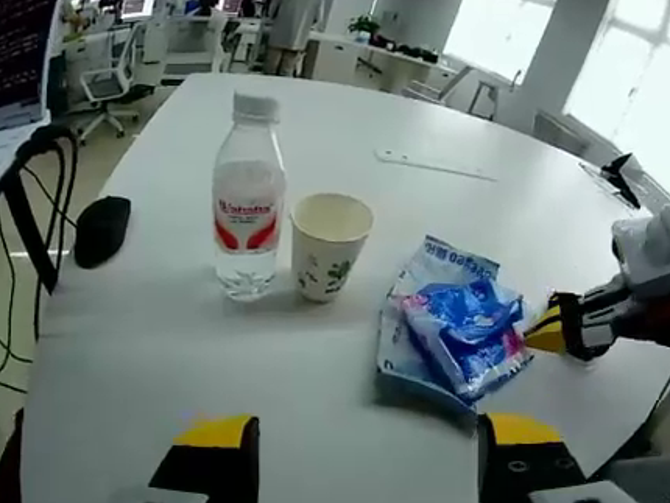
Give me the direct distance from the spot at (471, 285) to the table at (329, 463). Answer in inches. Number only.

9.5

Can you tell how far the table at (329, 463) is from the camera? Answer in inches. Number only.

7.7

what is distance of the spot at (477, 259) to the camera
Answer in inches. Number only.

14.4

ok so the spot at (327, 245) and the spot at (424, 42), which one is further away from the camera in this shot

spot at (424, 42)

distance from the spot at (153, 405) to the spot at (427, 66)? Answer in inches. Number only.

146.8

How far is the spot at (153, 405) from where the picture was taken? Answer in inches. Number only.

7.8

whether the spot at (471, 285) is farther from the viewer than the spot at (412, 21)

No

distance the spot at (424, 42) and the spot at (327, 245)
Answer in inches. Number only.

212.0

